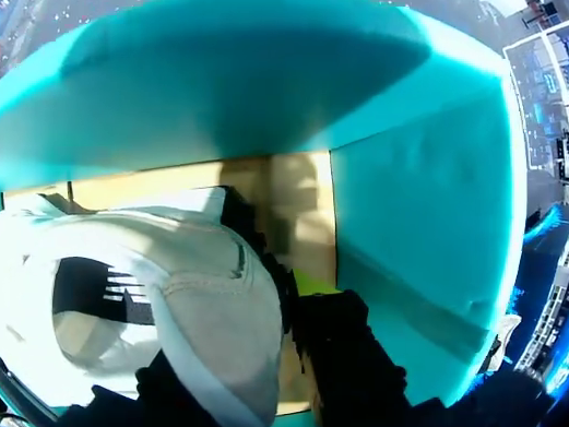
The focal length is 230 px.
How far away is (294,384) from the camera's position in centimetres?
18.7

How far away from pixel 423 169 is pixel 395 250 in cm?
4.2

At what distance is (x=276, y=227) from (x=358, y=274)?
0.212ft

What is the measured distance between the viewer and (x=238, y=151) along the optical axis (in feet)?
0.42

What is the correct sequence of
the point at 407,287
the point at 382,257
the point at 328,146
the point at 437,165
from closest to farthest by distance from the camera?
the point at 437,165 < the point at 407,287 < the point at 382,257 < the point at 328,146

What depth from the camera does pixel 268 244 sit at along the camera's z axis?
0.16m

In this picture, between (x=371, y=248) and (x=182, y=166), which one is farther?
(x=182, y=166)

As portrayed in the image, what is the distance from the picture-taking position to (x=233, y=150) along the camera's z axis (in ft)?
0.40

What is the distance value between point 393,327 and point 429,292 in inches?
1.52

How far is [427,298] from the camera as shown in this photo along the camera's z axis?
7.6 cm

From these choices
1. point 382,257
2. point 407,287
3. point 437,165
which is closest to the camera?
point 437,165

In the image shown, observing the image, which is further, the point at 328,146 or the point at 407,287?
the point at 328,146

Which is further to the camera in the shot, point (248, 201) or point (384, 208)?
point (248, 201)

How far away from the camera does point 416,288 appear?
0.273ft

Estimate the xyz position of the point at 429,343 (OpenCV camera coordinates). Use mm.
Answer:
(60, 56, 71)

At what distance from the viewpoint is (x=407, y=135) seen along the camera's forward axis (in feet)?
0.25

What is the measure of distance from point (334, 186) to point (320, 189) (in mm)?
10

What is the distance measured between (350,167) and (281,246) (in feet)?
0.24

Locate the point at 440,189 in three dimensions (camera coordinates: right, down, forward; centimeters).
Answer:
(5.3, -0.6, 6.5)

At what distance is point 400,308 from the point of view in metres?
0.10

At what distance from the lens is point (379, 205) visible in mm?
109

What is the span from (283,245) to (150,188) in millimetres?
103

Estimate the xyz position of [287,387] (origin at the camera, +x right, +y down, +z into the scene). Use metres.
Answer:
(0.007, 0.177, 0.186)
